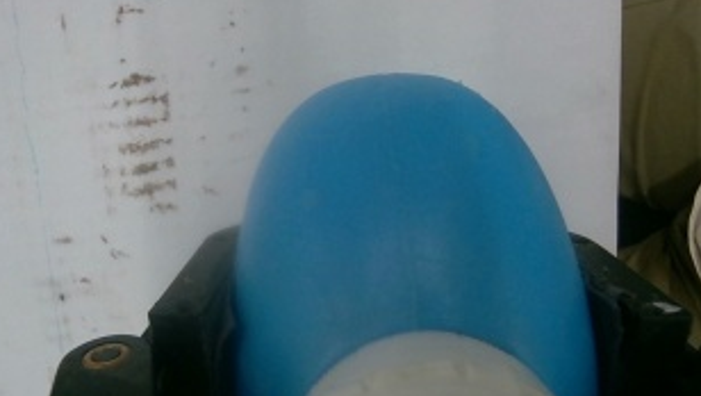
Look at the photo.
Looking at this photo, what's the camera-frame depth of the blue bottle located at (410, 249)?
Roughly 79 mm.
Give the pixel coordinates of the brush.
I don't see a brush.
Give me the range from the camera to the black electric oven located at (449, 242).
I can't tell, because I don't see any black electric oven.
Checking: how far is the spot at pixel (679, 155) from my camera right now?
Roughly 368 mm.
